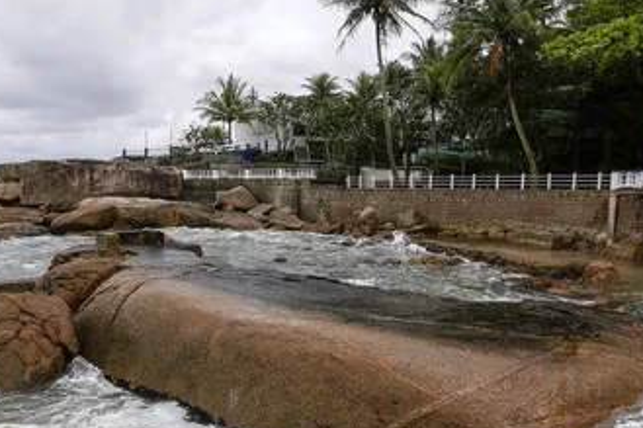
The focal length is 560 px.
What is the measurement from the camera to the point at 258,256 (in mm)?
20049

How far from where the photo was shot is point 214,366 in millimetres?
6560

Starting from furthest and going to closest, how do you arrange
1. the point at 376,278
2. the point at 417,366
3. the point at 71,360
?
the point at 376,278
the point at 71,360
the point at 417,366

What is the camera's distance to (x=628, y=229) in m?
22.4

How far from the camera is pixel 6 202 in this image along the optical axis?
112 feet

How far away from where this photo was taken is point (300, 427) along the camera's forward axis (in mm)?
5889

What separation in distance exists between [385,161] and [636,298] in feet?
95.7

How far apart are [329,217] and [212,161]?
72.4 ft

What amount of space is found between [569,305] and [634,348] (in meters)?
4.52

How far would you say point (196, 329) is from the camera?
22.8 ft

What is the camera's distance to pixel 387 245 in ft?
78.5

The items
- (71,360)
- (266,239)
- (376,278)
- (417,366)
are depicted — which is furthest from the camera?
(266,239)

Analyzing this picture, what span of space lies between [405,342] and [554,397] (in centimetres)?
160

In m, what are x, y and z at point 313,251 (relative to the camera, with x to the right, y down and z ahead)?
(-0.38, 1.47, 21.92)

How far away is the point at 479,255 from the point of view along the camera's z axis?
20.5 m

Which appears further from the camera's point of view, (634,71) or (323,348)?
(634,71)

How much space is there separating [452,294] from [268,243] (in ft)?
37.7

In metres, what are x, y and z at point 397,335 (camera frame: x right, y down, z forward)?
(0.89, 1.47, 6.86)

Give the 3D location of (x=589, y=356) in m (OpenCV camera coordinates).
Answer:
(3.07, 1.68, 6.93)

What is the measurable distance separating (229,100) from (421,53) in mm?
22849

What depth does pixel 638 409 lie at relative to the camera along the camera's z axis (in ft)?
22.2

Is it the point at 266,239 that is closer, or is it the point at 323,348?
the point at 323,348

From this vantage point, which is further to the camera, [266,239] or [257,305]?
[266,239]
